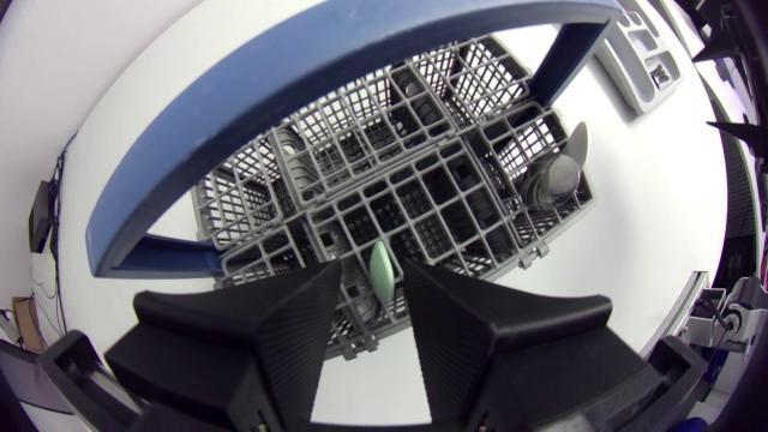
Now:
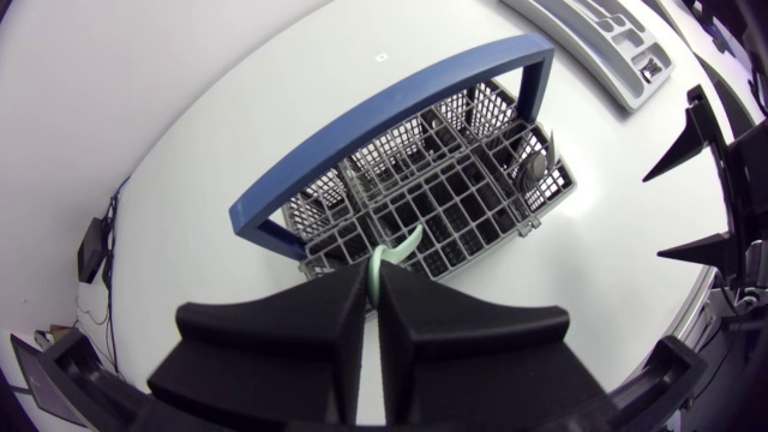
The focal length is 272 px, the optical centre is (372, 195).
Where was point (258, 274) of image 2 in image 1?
hidden
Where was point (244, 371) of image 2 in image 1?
on the gripper
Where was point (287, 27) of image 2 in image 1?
out of view
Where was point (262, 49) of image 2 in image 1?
out of view
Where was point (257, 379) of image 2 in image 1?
on the gripper
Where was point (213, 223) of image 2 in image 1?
hidden
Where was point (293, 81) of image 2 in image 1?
[252, 24]
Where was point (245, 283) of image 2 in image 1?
hidden
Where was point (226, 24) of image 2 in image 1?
out of view
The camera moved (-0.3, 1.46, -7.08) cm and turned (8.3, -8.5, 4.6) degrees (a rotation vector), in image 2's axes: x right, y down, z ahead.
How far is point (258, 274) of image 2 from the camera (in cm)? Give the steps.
In image 1: hidden, so can't triangulate
Depth ≈ 34.6 cm
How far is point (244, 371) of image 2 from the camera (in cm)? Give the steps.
In image 1: it moves with the camera, so can't triangulate
Depth ≈ 3.4 cm
